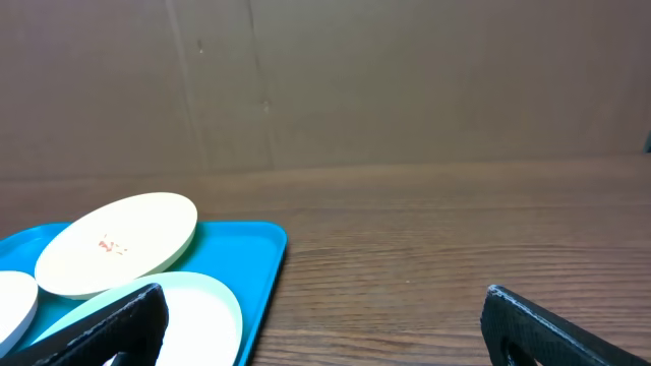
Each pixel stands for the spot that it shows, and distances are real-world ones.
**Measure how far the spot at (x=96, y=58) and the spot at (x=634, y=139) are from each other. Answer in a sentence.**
The real-world distance between the spot at (x=96, y=58) and the spot at (x=634, y=139) is approximately 99 centimeters.

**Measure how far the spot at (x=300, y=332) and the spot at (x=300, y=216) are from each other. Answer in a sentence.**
The real-world distance between the spot at (x=300, y=332) and the spot at (x=300, y=216) is approximately 21 centimeters.

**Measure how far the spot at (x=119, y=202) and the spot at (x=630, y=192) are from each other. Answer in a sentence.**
The real-world distance between the spot at (x=119, y=202) and the spot at (x=630, y=192) is approximately 75 centimeters.

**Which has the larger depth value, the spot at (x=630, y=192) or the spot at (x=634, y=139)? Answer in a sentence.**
Of the spot at (x=630, y=192) and the spot at (x=634, y=139), the one with the larger depth is the spot at (x=634, y=139).

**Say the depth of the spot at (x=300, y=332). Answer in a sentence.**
The range from the camera to the spot at (x=300, y=332) is 30 centimeters.

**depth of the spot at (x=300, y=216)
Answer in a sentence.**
In camera coordinates, the spot at (x=300, y=216) has a depth of 49 centimeters.

